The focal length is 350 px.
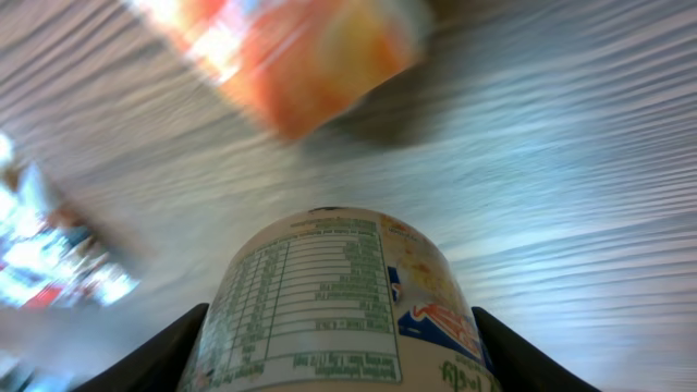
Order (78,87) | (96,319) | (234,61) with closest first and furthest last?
(234,61), (78,87), (96,319)

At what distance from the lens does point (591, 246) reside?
0.144 m

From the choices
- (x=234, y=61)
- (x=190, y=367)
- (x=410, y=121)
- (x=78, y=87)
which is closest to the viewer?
(x=190, y=367)

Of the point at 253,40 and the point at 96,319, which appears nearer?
the point at 253,40

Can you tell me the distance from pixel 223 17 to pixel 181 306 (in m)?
0.264

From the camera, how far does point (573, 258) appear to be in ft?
0.495

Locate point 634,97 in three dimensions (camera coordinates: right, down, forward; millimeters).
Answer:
(84, -28, 102)

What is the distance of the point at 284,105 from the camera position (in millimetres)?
98

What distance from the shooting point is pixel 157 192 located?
0.612 feet

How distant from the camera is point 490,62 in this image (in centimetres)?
10.4

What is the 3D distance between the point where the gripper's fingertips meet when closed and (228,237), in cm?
12.5

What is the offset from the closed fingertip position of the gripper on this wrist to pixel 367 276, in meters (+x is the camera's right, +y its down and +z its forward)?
(0.005, -0.018, -0.024)

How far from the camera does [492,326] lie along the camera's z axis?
0.259 feet

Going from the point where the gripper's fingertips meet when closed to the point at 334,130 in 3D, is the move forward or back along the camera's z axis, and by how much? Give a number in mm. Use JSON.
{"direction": "forward", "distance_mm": 39}

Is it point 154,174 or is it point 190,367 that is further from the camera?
point 154,174

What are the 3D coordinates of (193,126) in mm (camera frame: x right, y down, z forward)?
(-64, -29, 149)

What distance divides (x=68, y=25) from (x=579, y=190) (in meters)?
0.196

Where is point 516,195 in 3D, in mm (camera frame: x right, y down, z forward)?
(66, 0, 135)

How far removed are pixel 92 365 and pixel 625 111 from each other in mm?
685

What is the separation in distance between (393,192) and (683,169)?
96 millimetres

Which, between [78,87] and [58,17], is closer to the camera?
[58,17]

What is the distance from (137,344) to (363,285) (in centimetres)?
42.9

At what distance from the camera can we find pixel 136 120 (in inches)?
6.04

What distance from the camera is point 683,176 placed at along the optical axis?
11.5 cm

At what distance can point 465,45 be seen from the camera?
10.3 cm

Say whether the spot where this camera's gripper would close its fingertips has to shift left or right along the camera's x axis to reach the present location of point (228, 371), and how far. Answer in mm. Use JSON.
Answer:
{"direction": "left", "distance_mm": 20}

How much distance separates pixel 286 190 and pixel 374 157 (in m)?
0.047
